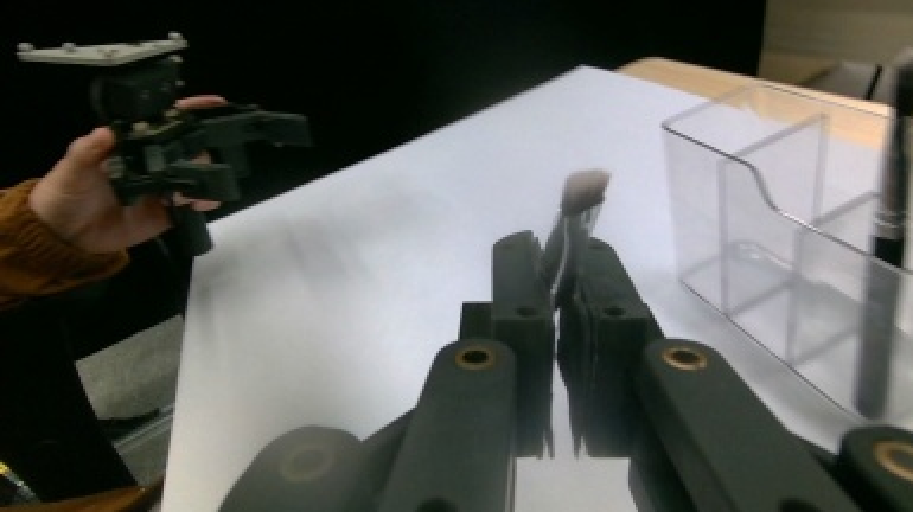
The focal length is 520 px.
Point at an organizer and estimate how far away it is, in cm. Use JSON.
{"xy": [774, 150], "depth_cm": 22.7}
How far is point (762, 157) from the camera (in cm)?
22.7
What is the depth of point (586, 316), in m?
0.080
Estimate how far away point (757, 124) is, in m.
0.264
